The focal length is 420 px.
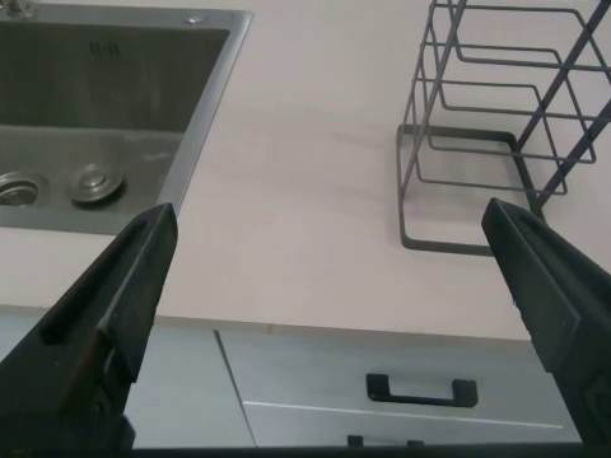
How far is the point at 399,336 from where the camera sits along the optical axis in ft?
0.940

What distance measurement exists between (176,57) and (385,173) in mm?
329

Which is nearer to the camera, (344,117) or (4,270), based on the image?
(4,270)

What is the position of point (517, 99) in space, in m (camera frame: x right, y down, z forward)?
(0.255, -0.156, 0.502)

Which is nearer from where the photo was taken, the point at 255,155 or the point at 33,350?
the point at 33,350

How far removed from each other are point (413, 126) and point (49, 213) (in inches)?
13.81

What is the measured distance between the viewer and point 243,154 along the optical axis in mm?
398

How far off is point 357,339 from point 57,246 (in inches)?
9.39

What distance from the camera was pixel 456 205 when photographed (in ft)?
1.212

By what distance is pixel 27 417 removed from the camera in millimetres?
64

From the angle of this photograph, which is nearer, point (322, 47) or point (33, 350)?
point (33, 350)

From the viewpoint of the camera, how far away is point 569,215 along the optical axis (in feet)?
1.215

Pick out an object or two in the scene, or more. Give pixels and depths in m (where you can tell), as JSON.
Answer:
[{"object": "rack", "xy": [521, 121]}, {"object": "handle", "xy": [420, 400], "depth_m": 0.385}, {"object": "sink", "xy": [47, 121], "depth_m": 0.598}]

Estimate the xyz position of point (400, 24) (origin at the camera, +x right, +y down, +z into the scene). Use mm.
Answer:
(138, -298, 607)

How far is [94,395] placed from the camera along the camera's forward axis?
0.077m

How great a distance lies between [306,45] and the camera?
1.848 feet

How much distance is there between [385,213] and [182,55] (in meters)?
0.355

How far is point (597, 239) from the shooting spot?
0.352 m
